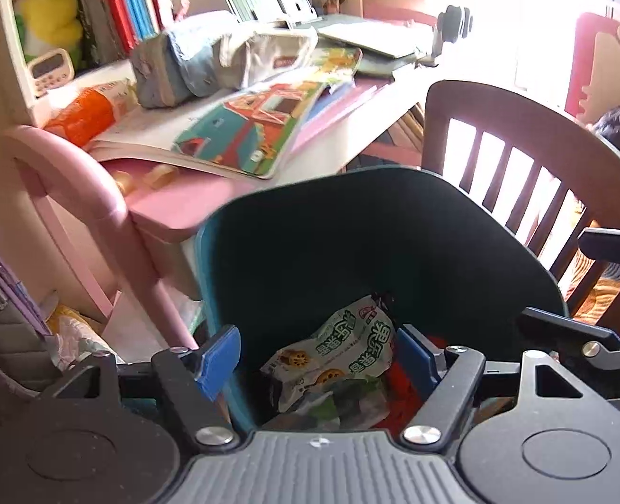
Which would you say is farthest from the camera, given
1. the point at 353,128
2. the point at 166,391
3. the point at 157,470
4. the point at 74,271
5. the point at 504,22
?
the point at 504,22

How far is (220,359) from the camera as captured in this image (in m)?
0.115

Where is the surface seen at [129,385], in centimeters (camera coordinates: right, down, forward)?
(-4.7, 3.5, 7.9)

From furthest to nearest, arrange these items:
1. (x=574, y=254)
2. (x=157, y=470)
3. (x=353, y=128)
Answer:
(x=353, y=128) > (x=574, y=254) > (x=157, y=470)

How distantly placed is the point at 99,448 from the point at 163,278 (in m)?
0.318

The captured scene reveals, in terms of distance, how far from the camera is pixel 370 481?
0.160ft

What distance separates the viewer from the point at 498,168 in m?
0.447

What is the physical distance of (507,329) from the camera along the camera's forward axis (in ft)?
0.837

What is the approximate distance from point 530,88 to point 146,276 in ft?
9.414

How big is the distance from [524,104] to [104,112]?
56.2 cm

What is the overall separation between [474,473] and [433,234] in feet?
0.988

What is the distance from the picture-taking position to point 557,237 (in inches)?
15.59

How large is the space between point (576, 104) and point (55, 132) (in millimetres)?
1257

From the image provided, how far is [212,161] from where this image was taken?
32.1 cm

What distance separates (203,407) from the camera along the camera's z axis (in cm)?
7.0

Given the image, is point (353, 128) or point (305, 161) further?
point (353, 128)

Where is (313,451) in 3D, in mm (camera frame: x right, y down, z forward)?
(0, 36, 57)

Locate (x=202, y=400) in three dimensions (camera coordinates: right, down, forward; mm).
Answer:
(-25, 34, 74)

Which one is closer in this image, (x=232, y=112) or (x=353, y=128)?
(x=232, y=112)

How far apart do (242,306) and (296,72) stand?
0.363 metres

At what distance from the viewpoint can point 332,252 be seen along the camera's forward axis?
0.352 metres

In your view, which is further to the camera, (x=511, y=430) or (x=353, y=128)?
(x=353, y=128)

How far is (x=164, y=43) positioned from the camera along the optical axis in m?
0.354
